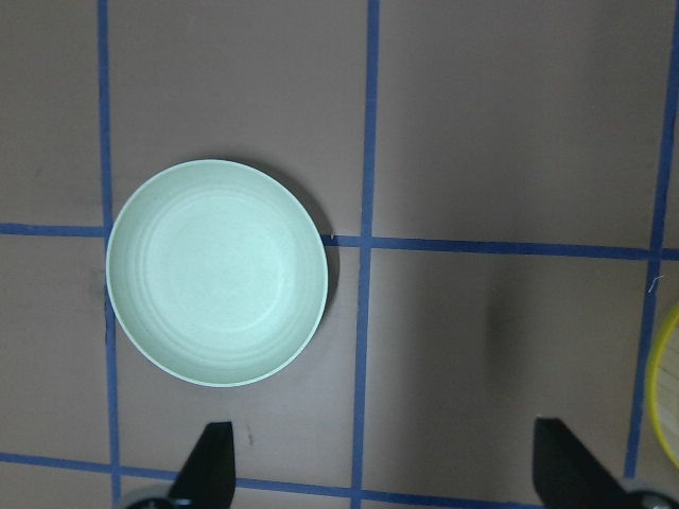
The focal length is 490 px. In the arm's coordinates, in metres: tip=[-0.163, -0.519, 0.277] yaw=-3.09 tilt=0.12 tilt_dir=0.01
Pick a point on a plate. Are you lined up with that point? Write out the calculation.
Plate: at (218, 265)
Going straight down, the gripper lands at: (393, 288)
Gap right in the picture ≈ -0.160 m
Gap up in the picture ≈ 0.020 m
Picture right, in the arm's axes = (cos(yaw), sin(yaw)) = (cos(-3.09), sin(-3.09)) = (-0.999, -0.052)
Picture up, in the arm's axes = (-sin(yaw), cos(yaw)) = (0.052, -0.999)
Move = gap right × picture right + gap up × picture up = -0.160 × (-0.999, -0.052) + 0.020 × (0.052, -0.999) = (0.161, -0.012) m
New position = tip + move = (-0.163, -0.519) + (0.161, -0.012) = (-0.002, -0.531) m
Distance to move = √(0.161² + (-0.012)²) = 0.161 m
Lined up (within 0.02 m)? 0.161 ≥ 0.02, so no
